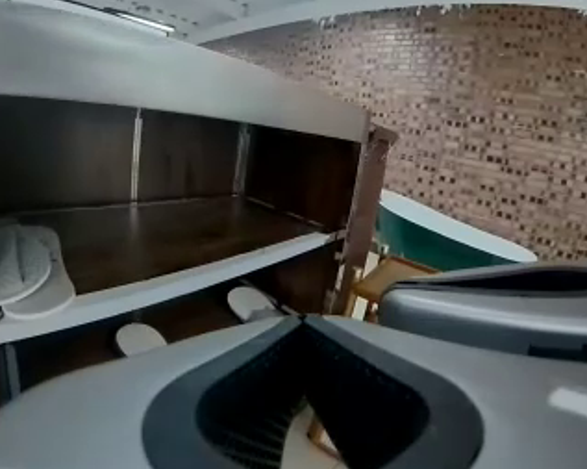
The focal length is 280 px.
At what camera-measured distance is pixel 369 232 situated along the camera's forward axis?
0.919 meters

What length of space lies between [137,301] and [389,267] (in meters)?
0.693

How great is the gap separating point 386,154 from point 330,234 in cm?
33.1

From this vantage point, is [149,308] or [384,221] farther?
[384,221]

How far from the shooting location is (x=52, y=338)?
54.5 cm

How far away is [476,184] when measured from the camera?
2.045 metres

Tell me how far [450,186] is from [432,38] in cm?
134.6

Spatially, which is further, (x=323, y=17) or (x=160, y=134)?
(x=323, y=17)

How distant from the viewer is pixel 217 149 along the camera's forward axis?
32.29 inches

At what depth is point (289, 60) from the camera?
291.6 cm

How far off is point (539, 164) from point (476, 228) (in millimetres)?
731

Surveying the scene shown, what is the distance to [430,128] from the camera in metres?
2.171

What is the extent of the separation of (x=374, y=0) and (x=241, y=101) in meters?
2.921

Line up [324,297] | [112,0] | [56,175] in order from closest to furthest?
[56,175] → [324,297] → [112,0]

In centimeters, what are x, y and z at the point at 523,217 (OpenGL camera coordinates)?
(182.5, 6.6, -186.7)

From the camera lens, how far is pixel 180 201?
74.4cm

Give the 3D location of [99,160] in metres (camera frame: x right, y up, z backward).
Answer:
(-0.459, 0.159, -0.564)

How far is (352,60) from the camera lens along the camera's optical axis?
8.036 ft

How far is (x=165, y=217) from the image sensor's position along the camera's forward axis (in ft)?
1.980

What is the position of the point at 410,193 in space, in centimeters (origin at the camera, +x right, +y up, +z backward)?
(106.8, 35.1, -242.2)

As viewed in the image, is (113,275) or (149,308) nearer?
(113,275)

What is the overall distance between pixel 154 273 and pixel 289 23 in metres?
3.583

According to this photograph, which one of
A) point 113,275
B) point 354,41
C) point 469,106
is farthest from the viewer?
point 354,41
